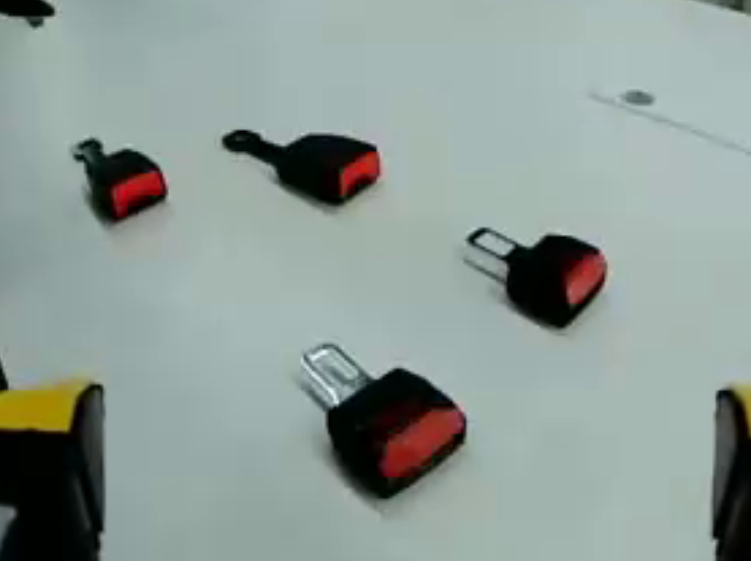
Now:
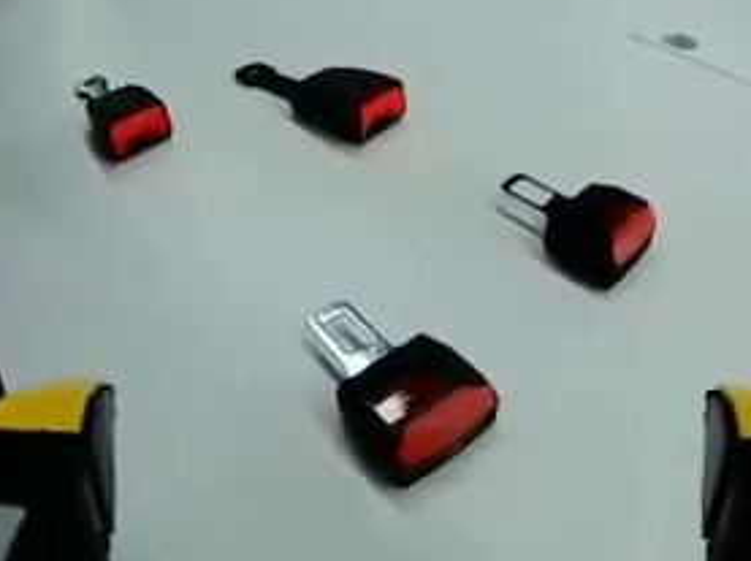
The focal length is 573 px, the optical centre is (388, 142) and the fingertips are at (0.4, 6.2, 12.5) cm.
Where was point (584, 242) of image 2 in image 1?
[541, 287]
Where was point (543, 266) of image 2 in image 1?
[505, 309]
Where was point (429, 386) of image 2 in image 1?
[405, 410]
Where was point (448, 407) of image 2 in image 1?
[422, 428]
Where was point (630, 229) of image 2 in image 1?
[582, 273]
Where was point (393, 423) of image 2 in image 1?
[375, 442]
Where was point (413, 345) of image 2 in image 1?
[391, 377]
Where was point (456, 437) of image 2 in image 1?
[431, 454]
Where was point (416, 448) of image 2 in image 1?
[395, 464]
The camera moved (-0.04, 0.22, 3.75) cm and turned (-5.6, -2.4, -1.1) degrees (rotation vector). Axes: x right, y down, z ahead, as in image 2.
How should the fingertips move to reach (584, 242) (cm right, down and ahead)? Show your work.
Match in image 1: (541, 287)
Lens distortion: too large to triangulate
Depth ≈ 27.0 cm
Right of the camera ≈ 9.7 cm
Down from the camera ≈ 5.0 cm
Offset = (right, down, depth) - fingertips = (9.7, 5.0, 27.0) - (0.4, 6.2, 12.5) = (9.3, -1.2, 14.5) cm
Would the fingertips close on that exact spot? no
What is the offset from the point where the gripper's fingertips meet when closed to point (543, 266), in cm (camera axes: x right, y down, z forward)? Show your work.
Match in image 1: (505, 309)
Lens distortion: too large to triangulate
Depth ≈ 28.5 cm
Right of the camera ≈ 8.0 cm
Down from the camera ≈ 6.5 cm
Offset = (right, down, depth) - fingertips = (8.0, 6.5, 28.5) - (0.4, 6.2, 12.5) = (7.6, 0.3, 16.0) cm
Would the fingertips close on that exact spot? no
